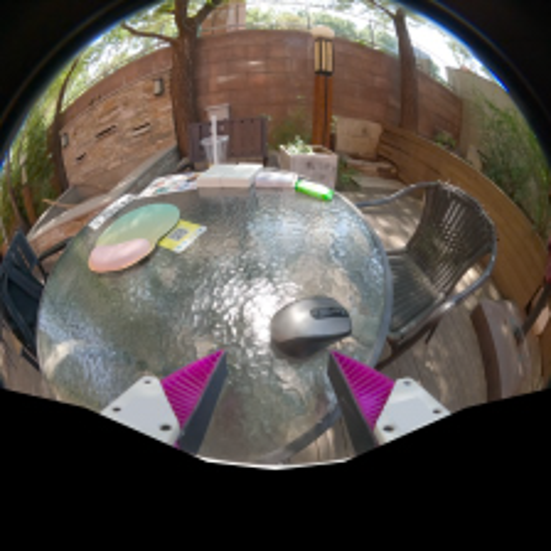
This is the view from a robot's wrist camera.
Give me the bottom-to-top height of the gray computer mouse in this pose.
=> 1.2 in.
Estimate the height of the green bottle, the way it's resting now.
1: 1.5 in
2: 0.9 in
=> 2
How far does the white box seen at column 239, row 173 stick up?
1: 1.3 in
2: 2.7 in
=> 1
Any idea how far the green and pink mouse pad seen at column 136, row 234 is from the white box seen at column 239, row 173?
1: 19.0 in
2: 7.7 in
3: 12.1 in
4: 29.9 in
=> 3
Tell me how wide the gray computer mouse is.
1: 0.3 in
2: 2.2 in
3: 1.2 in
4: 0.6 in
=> 2
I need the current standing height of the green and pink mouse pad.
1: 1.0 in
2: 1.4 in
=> 1
